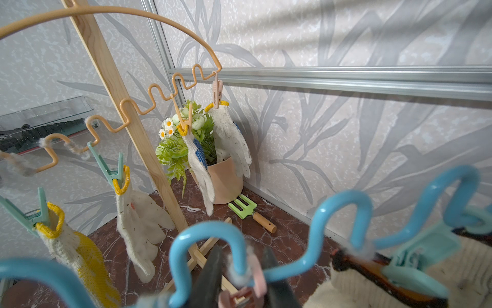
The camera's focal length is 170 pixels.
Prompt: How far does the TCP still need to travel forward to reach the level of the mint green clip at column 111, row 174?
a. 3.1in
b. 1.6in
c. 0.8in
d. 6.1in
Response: d

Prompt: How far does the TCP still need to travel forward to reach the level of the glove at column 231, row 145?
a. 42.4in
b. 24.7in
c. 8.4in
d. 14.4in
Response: d

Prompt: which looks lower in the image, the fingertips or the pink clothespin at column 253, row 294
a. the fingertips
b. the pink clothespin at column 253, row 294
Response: b

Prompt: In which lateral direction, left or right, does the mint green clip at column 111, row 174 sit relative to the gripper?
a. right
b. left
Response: b

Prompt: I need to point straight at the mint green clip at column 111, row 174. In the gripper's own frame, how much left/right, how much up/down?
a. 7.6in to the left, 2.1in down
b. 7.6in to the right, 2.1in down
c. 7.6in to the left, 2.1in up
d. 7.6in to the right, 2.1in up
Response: a

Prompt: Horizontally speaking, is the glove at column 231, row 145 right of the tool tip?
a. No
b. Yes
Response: a

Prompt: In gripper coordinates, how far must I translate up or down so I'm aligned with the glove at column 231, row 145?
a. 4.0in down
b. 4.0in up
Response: a

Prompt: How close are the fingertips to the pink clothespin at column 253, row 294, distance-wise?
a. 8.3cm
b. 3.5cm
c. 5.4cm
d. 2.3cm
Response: d

